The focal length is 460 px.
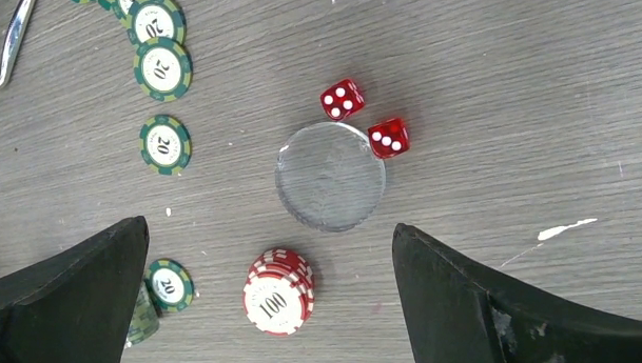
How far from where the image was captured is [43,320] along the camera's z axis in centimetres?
8.0

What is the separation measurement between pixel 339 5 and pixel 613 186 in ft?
0.53

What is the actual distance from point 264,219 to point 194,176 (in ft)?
0.18

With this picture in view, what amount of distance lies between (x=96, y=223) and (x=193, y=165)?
0.10 metres

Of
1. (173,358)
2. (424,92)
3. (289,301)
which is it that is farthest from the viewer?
(173,358)

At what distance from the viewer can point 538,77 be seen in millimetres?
226

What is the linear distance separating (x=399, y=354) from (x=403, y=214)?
0.09 metres

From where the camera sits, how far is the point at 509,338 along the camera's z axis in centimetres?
8.0

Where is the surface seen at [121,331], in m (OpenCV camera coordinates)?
(-0.056, 0.043, 0.124)

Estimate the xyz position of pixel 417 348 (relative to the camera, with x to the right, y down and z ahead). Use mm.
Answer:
(26, 46, 127)

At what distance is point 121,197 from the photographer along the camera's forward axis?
0.32 metres

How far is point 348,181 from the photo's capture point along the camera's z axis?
0.26m

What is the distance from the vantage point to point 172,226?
0.31 m

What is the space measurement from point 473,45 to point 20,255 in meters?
0.38

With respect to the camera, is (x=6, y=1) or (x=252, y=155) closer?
(x=252, y=155)

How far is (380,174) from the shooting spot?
0.25m

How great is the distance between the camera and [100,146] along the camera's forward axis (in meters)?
0.31

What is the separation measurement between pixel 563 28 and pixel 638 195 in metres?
0.09

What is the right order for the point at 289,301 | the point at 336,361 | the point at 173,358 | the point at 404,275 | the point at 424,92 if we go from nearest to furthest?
the point at 404,275 < the point at 424,92 < the point at 289,301 < the point at 336,361 < the point at 173,358

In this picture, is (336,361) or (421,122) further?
(336,361)

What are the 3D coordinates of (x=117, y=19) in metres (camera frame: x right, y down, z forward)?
(-0.132, -0.105, 0.283)

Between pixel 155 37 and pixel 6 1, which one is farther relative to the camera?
pixel 6 1

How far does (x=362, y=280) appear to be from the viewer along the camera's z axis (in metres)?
0.28
